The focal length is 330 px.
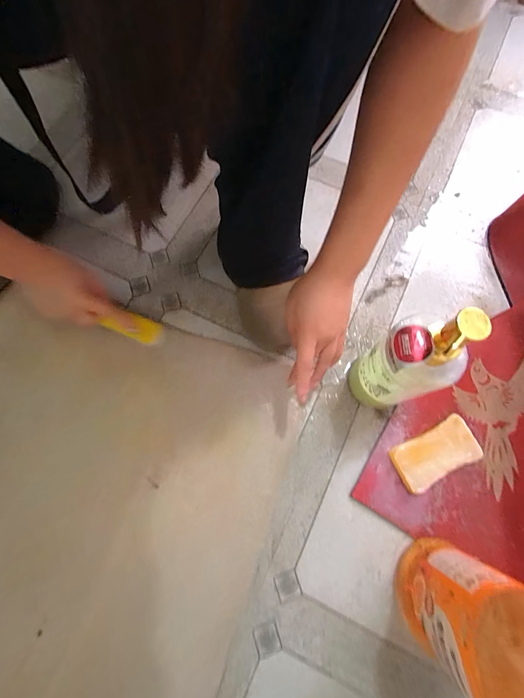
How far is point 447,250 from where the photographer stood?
1.672 ft

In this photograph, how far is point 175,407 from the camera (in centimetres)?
42.4

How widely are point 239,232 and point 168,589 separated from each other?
1.447ft

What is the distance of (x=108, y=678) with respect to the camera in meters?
0.35

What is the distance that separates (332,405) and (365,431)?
53 mm

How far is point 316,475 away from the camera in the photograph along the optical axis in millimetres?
405

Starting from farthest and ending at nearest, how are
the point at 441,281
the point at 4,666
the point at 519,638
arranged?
1. the point at 441,281
2. the point at 4,666
3. the point at 519,638

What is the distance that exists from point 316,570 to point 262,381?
0.23m

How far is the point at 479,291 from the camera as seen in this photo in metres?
0.49

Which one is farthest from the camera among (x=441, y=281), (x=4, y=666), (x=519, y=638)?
(x=441, y=281)

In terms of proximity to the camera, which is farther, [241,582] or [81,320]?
[81,320]

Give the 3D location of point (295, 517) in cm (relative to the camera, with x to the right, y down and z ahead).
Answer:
(4.0, 20.3, 39.2)

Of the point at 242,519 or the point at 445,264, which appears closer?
the point at 242,519

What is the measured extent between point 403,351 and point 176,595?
36.6cm

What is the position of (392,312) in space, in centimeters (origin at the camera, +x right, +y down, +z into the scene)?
(19.1, -5.3, 47.5)

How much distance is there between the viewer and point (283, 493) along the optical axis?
40.0 cm

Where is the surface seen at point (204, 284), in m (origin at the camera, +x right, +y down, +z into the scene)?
(-0.085, -0.097, 0.486)

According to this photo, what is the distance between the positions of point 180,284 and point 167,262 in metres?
0.04

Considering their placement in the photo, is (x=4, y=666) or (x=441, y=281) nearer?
(x=4, y=666)

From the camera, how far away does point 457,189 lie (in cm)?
54.7

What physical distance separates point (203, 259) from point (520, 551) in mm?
545

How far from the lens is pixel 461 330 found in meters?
0.24

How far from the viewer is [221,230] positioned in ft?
1.46
